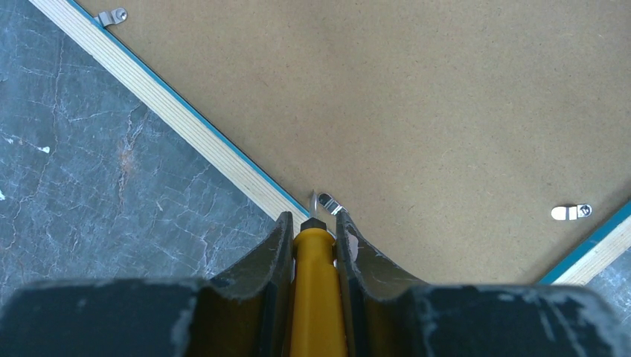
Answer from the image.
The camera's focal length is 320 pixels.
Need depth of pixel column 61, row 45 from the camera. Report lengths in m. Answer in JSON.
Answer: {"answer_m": 0.203}
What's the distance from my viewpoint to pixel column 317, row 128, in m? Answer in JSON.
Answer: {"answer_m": 0.192}
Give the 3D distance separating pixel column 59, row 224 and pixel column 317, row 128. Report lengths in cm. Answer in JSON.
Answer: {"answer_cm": 19.2}
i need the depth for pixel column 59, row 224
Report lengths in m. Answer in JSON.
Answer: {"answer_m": 0.221}
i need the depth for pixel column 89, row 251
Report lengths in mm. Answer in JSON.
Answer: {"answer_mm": 222}
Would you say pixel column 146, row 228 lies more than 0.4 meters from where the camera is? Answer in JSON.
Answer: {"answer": false}
